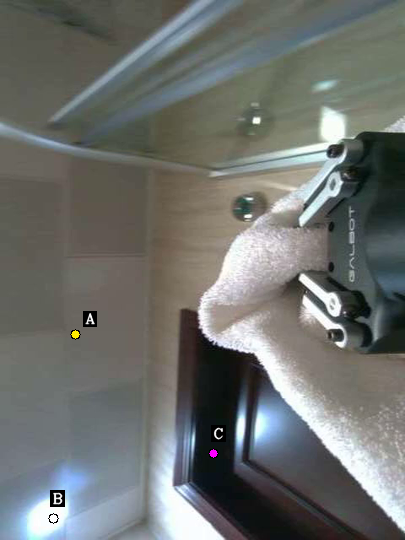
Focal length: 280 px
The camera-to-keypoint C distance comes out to 1.3 meters.
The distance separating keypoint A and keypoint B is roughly 0.9 meters.
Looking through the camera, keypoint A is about 1.2 meters away.
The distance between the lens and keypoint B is 1.3 meters.
